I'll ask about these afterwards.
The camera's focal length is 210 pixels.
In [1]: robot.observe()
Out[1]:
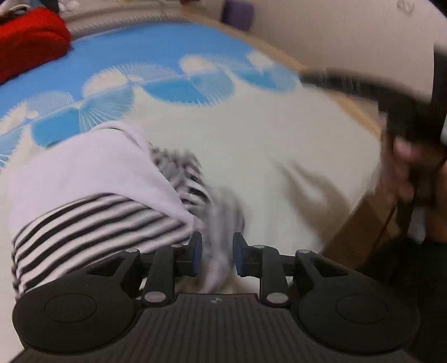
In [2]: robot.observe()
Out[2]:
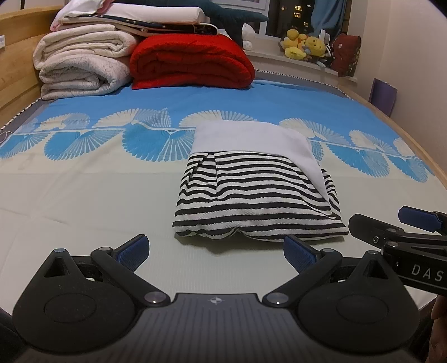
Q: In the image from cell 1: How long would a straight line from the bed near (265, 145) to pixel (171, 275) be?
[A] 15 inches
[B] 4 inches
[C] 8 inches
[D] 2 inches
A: A
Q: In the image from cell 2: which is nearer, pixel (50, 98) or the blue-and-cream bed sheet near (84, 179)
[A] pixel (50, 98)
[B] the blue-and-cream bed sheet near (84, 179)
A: B
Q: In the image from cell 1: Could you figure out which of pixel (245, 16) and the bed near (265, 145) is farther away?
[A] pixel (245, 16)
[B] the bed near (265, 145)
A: A
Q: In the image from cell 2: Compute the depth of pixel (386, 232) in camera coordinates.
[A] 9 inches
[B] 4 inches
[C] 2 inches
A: B
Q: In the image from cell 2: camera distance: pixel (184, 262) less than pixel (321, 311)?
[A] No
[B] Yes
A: A
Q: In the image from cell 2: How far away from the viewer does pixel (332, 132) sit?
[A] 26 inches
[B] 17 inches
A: A
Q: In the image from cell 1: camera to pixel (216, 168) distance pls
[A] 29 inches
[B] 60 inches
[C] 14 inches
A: C
